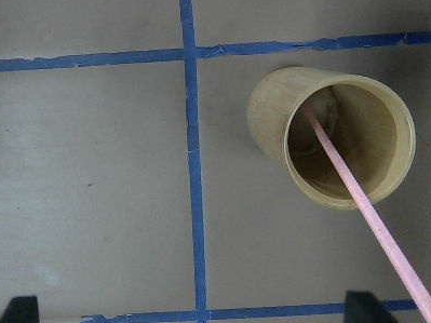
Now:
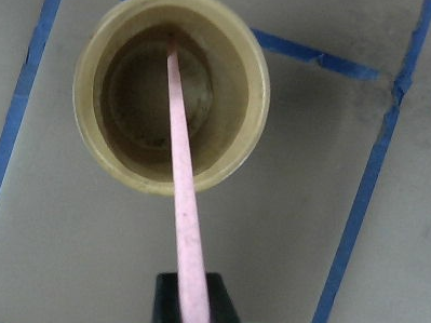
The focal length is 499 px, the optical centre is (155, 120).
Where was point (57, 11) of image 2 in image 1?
[197, 81]
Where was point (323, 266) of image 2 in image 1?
out of view
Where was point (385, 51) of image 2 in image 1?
out of view
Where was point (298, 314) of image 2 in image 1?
out of view
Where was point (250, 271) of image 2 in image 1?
[403, 211]
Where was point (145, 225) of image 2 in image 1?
[315, 206]
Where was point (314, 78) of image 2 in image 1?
[405, 55]
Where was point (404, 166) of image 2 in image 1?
out of view
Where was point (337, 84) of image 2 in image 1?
[425, 53]
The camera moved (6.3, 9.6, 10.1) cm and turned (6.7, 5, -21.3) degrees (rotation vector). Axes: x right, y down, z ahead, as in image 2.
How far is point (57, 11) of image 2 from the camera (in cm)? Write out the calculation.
Match in image 1: (197, 81)
Lens distortion: small
Corrected for the turn = (197, 81) rotated by (-6.7, -5, 21.3) degrees = (155, 148)
Parallax in y = 148 − 11 = 137 px
Pixels from centre = 148 − 120 = 28 px
Depth = (focal length × move down − pixels from centre × move ahead) ÷ parallax = (499 × 9.6 − 28 × 10.1) ÷ 137 = (4790.4 − 282.8) ÷ 137 = 4507.6 ÷ 137 = 32.9 cm
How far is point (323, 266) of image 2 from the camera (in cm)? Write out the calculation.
Match in image 1: out of view, so can't triangulate
Depth ≈ 33.8 cm
